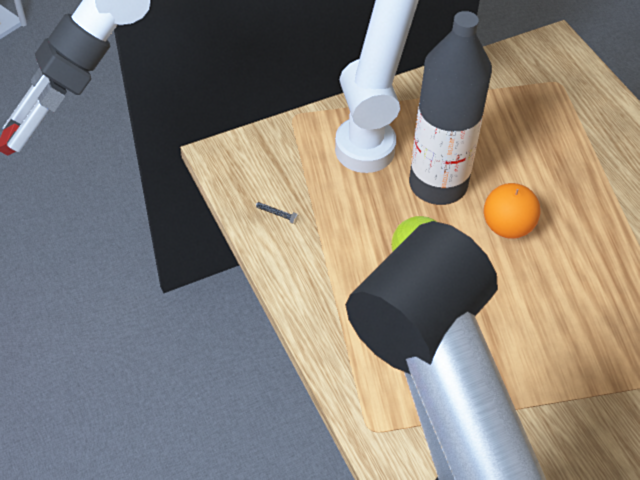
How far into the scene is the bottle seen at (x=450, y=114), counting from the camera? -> Roughly 4.5 feet from the viewpoint.
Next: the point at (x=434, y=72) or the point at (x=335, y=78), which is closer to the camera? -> The point at (x=434, y=72) is closer to the camera.
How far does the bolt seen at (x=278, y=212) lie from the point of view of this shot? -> That's 4.9 feet.
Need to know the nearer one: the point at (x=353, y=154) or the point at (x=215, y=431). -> It looks like the point at (x=353, y=154) is nearer.
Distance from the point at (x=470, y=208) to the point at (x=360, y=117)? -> About 0.7 feet, straight-line.
